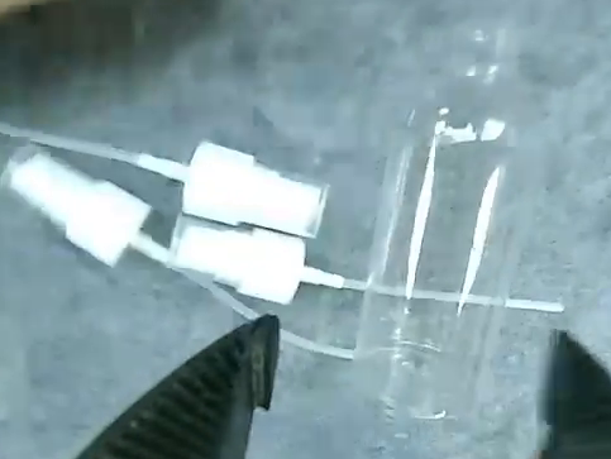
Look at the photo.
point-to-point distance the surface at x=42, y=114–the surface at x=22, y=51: 0.02 m
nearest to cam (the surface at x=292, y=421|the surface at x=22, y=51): the surface at x=22, y=51
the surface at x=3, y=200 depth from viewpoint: 0.19 m
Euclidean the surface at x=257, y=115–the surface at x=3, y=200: 0.09 m
